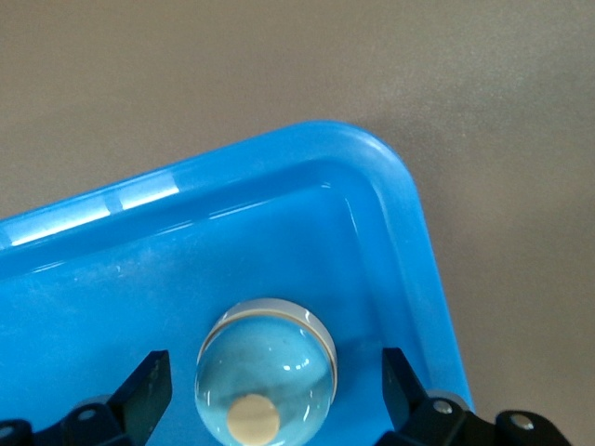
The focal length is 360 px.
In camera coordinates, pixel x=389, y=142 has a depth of 16 cm.
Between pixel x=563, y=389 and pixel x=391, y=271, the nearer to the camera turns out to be pixel x=391, y=271.
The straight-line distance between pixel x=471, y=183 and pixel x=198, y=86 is 13 cm.
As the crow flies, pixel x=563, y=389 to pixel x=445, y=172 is 11 cm.
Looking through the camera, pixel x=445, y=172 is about 16 cm away.
